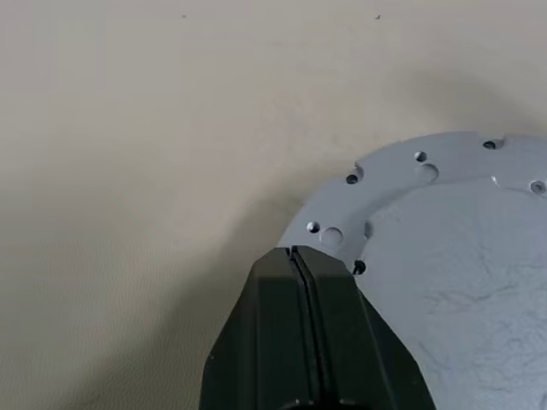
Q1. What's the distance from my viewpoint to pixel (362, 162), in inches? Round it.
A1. 5 inches

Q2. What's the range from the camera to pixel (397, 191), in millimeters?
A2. 109 millimeters

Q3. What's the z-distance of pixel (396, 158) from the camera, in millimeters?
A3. 114 millimeters

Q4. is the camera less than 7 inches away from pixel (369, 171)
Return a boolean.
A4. True

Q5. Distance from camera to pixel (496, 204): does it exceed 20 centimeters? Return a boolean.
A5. False

